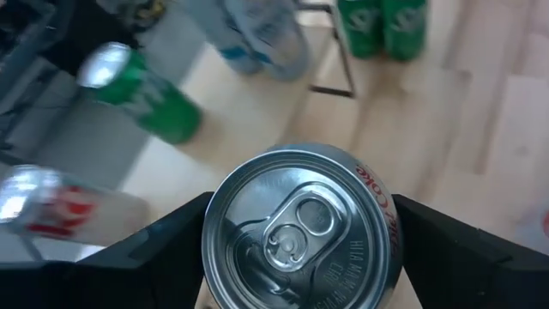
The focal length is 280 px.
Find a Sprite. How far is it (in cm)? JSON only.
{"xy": [369, 18], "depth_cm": 40.2}
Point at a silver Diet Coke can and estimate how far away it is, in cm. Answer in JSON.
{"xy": [302, 234], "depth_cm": 8.0}
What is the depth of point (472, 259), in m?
0.064
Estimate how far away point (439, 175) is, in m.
0.367
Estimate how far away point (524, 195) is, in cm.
32.3
